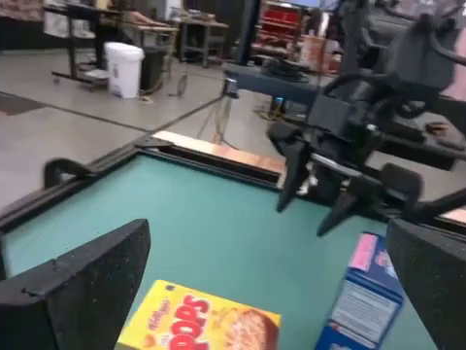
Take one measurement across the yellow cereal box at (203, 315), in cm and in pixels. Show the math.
True size ~ 12.5 cm
Edges: (134, 315), (279, 315)
Size in the image = 279 - 134 = 145 px
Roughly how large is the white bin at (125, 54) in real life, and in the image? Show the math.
True size ~ 66.8 cm
Edges: (118, 94), (125, 43)
Size in the image = sqrt((125 - 118)**2 + (94 - 43)**2) = 51 px
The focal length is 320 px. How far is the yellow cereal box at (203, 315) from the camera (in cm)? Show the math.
Distance from the camera = focal length * true size / size in the image = 320 * 12.5 / 145 = 27.6 cm
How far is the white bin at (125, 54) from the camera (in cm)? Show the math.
Distance from the camera = focal length * true size / size in the image = 320 * 66.8 / 51 = 419.1 cm
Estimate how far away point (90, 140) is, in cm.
293.3
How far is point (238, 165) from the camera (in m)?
0.635
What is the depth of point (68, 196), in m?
0.462
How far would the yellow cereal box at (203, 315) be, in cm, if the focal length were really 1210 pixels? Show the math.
Distance from the camera = focal length * true size / size in the image = 1210 * 12.5 / 145 = 104.3 cm
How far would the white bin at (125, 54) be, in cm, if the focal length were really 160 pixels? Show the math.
Distance from the camera = focal length * true size / size in the image = 160 * 66.8 / 51 = 209.6 cm
